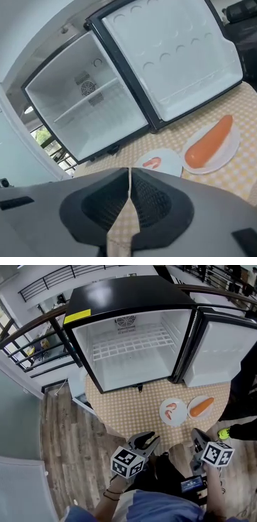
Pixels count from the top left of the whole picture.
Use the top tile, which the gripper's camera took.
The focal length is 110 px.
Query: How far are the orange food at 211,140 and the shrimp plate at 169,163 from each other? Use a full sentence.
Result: The orange food at 211,140 and the shrimp plate at 169,163 are 4.6 inches apart.
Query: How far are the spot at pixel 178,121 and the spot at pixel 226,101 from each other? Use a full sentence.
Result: The spot at pixel 178,121 and the spot at pixel 226,101 are 7.8 inches apart.
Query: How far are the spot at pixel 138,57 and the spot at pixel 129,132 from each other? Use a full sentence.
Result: The spot at pixel 138,57 and the spot at pixel 129,132 are 11.3 inches apart.
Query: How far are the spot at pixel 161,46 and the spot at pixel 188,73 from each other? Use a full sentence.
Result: The spot at pixel 161,46 and the spot at pixel 188,73 are 4.8 inches apart.
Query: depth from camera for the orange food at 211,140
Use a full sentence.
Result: The estimated depth of the orange food at 211,140 from the camera is 8.1 inches.
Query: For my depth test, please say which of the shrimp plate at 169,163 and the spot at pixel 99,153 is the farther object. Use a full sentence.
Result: Of the shrimp plate at 169,163 and the spot at pixel 99,153, the more remote from the camera is the spot at pixel 99,153.
